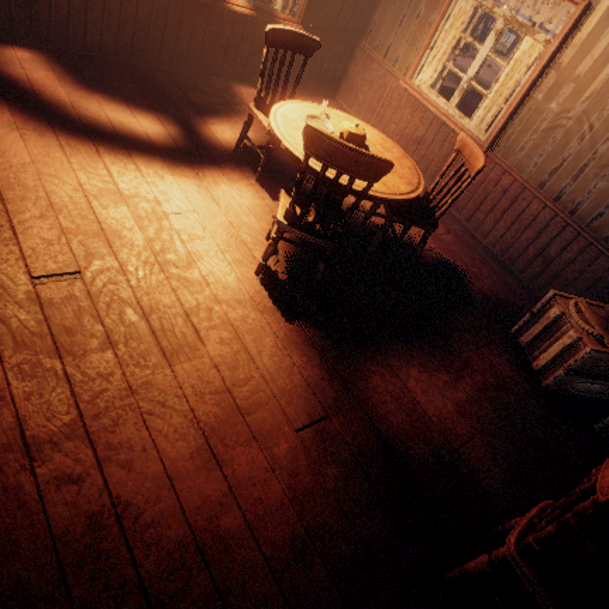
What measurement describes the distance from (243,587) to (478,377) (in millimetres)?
2396

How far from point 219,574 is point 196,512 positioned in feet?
0.93

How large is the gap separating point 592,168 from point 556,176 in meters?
0.36

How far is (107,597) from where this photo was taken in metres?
1.83

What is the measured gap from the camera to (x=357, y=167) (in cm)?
271

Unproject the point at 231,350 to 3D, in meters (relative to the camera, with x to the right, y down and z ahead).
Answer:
(-0.44, 0.29, 2.87)

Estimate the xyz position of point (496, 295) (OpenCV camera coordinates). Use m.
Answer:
(2.04, -0.10, 4.62)

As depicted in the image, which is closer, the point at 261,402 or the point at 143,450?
the point at 143,450

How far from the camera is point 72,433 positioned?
2.20 m

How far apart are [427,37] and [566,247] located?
3073 millimetres

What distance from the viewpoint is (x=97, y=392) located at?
2380 millimetres

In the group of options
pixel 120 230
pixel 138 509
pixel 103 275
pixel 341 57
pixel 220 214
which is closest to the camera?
pixel 138 509

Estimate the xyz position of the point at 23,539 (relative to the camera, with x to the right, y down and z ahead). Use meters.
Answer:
(-1.10, 0.92, 1.87)

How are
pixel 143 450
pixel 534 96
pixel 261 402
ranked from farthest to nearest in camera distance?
pixel 534 96
pixel 261 402
pixel 143 450

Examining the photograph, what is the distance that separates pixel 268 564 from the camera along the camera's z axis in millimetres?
2105

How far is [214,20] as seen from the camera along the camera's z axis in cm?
515

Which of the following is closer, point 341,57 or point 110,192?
point 110,192

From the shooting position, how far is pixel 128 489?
83.5 inches

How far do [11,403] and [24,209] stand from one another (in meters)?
1.41

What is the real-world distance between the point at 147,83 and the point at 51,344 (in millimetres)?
3514

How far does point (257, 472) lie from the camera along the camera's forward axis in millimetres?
2384

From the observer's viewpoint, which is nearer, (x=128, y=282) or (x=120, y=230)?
(x=128, y=282)

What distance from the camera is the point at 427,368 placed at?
3.43m
